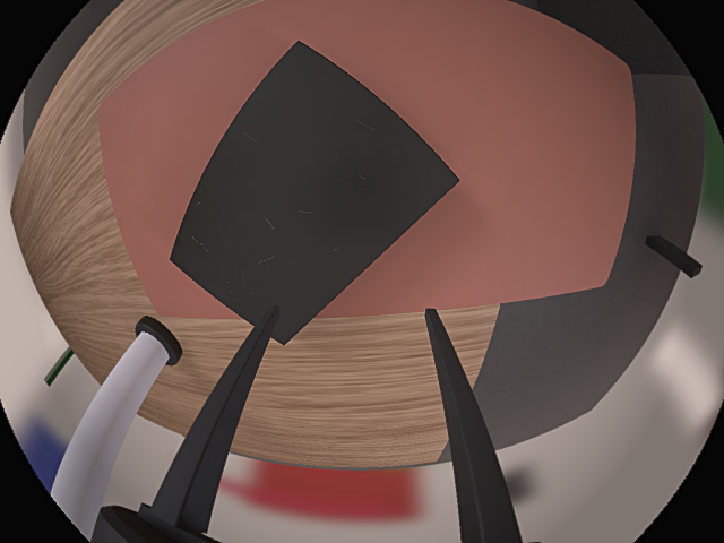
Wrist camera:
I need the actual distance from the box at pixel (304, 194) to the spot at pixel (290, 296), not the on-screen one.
0.084 m
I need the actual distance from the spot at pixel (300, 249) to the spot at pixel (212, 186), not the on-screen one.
0.082 m
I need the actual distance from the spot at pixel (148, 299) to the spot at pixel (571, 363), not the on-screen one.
3.054 m
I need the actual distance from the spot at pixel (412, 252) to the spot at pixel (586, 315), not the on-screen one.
2.227 m
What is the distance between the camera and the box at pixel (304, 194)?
0.145 m
